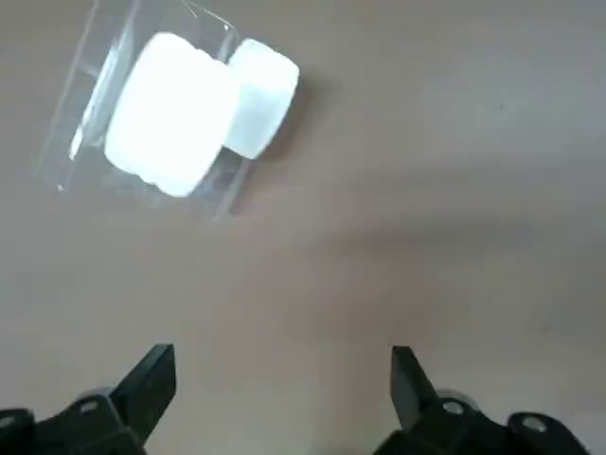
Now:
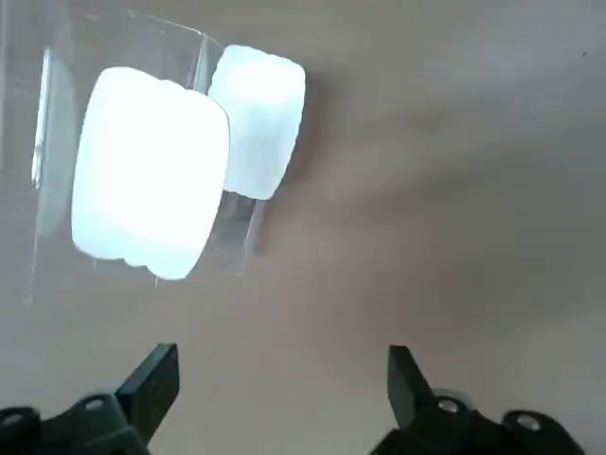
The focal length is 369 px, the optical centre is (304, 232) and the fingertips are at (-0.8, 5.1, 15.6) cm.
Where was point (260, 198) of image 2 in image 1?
[247, 157]
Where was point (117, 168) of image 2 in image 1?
[153, 105]
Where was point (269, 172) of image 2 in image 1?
[258, 137]
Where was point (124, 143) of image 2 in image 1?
[161, 88]
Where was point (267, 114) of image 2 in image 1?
[263, 96]
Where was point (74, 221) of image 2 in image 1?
[109, 135]
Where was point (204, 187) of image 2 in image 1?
[213, 132]
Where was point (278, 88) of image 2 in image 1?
[275, 78]
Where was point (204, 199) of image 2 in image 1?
[208, 140]
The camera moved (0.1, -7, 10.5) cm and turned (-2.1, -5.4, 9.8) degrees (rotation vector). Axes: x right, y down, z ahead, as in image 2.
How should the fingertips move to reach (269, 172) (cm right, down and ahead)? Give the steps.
Same point in image 1: (258, 137)
Lens distortion: small
Corrected for the turn = (258, 137) rotated by (2.1, 5.4, -9.8) degrees = (276, 130)
Shift in y = 130 - 172 = -42 px
Pixels from centre = 130 - 232 = -102 px
Depth = (focal length * move down - pixels from centre * move ahead) / shift = (369 * (-7) - (-102) * 10.5) / (-42) = (-2583 - (-1071)) / (-42) = -1512 / (-42) = 36.0 cm
Right of the camera = (x - centre x) * depth / focal length = (269 - 304) * 36.0 / 369 = -3.4 cm
Down from the camera = (y - centre y) * depth / focal length = (172 - 232) * 36.0 / 369 = -5.9 cm
From the fingertips = (right, down, depth) - fingertips = (-3.4, -5.9, 36.0) - (-0.8, 5.1, 15.6) = (-2.6, -11.0, 20.4) cm
If I closed now, would that point be between the fingertips? no
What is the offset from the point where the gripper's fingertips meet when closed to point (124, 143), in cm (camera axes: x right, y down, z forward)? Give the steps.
Same point in image 1: (161, 88)
Lens distortion: small
Corrected for the turn = (161, 88) rotated by (2.1, 5.4, -9.8) degrees = (175, 101)
Shift in x = 175 - 124 = 51 px
Pixels from centre = 175 - 304 = -129 px
Depth = (focal length * move right - pixels from centre * move ahead) / shift = (369 * 0.1 - (-129) * 10.5) / 51 = (36.9 - (-1354.5)) / 51 = 1391.4 / 51 = 27.3 cm
Right of the camera: about -13.5 cm
Down from the camera: about -6.7 cm
From the fingertips = (right, down, depth) - fingertips = (-13.5, -6.7, 27.3) - (-0.8, 5.1, 15.6) = (-12.7, -11.8, 11.7) cm
If I closed now, would that point be between the fingertips? no
